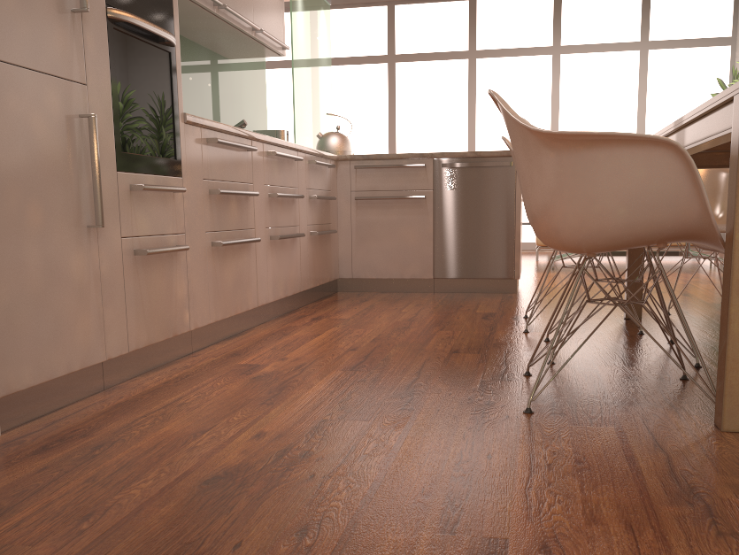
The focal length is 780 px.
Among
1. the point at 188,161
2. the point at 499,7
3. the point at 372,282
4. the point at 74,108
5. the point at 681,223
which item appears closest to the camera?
the point at 681,223

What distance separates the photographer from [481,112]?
9999 mm

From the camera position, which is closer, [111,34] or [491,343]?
[111,34]

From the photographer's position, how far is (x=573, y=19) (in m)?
9.70

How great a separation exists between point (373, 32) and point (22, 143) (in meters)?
8.69

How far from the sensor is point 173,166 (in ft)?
9.36

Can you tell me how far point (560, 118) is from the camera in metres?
9.81

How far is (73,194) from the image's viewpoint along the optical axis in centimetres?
223

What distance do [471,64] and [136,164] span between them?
7.99 metres

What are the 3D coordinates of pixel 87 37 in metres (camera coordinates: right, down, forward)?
(-0.81, -0.69, 2.32)

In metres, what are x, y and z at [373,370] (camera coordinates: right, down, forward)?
(0.01, 0.31, 2.63)

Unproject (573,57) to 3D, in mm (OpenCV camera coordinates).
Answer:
(2474, -2661, 9727)

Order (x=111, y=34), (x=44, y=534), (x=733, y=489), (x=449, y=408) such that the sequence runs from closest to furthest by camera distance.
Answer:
(x=44, y=534), (x=733, y=489), (x=449, y=408), (x=111, y=34)

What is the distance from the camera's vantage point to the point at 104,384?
2390mm

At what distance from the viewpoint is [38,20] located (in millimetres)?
2095

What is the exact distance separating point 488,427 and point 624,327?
1848 millimetres

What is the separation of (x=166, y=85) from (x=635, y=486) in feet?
6.93

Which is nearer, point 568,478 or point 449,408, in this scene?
point 568,478

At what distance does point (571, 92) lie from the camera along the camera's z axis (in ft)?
32.0

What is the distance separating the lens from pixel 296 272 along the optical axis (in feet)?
14.2

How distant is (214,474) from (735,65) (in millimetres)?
9497

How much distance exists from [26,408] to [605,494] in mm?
1458

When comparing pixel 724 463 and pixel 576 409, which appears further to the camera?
pixel 576 409
